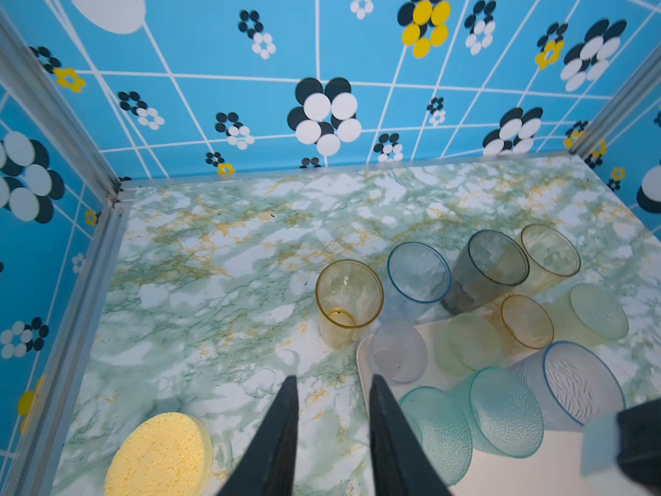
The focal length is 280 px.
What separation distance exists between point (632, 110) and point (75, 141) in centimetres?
121.2

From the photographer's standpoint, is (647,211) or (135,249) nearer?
(135,249)

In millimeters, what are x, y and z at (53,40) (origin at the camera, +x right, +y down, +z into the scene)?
(-401, -280, 387)

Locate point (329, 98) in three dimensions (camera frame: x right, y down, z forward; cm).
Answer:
(-0.2, -28.1, 54.1)

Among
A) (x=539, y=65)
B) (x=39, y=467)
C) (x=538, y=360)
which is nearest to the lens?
(x=538, y=360)

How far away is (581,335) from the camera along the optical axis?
1.296ft

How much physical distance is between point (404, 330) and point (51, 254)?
567 mm

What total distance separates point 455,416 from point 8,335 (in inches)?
22.61

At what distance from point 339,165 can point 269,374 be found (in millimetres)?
464

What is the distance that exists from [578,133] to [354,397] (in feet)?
2.90

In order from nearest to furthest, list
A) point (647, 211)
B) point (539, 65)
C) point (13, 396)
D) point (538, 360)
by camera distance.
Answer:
point (538, 360)
point (13, 396)
point (539, 65)
point (647, 211)

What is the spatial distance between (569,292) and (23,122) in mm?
850

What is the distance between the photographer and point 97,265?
488 millimetres

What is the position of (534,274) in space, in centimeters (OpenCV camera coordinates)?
(28.4, 3.4, 38.7)

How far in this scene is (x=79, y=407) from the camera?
1.244 feet

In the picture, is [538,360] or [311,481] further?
[311,481]

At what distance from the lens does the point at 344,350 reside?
44.1 centimetres

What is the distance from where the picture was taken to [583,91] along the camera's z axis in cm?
63.6

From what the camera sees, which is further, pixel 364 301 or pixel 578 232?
pixel 578 232

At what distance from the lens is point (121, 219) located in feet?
1.77

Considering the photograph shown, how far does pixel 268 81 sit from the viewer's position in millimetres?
493

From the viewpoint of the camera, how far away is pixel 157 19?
0.39 metres

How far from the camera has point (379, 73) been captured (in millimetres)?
521
